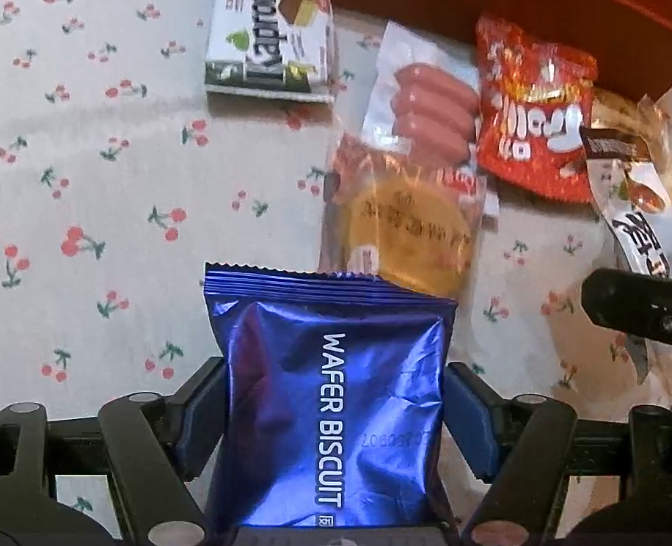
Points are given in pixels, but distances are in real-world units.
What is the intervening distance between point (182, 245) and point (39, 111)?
94 millimetres

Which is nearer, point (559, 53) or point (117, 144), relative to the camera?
point (117, 144)

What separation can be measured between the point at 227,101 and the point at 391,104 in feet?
0.24

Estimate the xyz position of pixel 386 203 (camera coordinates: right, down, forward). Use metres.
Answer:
(0.019, -0.025, 0.199)

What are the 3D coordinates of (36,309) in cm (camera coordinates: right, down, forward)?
(-11.1, 1.4, 18.1)

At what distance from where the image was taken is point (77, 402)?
17.3 cm

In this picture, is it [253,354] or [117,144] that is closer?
[253,354]

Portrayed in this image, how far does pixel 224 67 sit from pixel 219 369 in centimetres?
13.9

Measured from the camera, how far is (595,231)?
25.3cm

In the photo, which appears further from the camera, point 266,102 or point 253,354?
point 266,102

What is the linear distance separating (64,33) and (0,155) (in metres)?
0.07

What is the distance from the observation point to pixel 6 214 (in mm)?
190

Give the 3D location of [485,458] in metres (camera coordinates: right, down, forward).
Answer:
(0.031, 0.039, 0.108)

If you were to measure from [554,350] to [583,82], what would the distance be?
14.1 cm

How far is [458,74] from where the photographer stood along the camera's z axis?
0.26 metres

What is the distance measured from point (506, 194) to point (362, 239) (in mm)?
93

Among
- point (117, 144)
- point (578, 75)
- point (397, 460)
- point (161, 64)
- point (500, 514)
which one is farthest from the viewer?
point (578, 75)

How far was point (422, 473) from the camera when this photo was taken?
0.14 metres

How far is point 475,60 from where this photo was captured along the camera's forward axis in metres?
0.28

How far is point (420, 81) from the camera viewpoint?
9.63 inches

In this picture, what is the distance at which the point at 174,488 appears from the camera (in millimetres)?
72

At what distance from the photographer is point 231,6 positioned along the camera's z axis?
234 millimetres

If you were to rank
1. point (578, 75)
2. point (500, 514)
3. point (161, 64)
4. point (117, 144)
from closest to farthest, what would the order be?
point (500, 514)
point (117, 144)
point (161, 64)
point (578, 75)
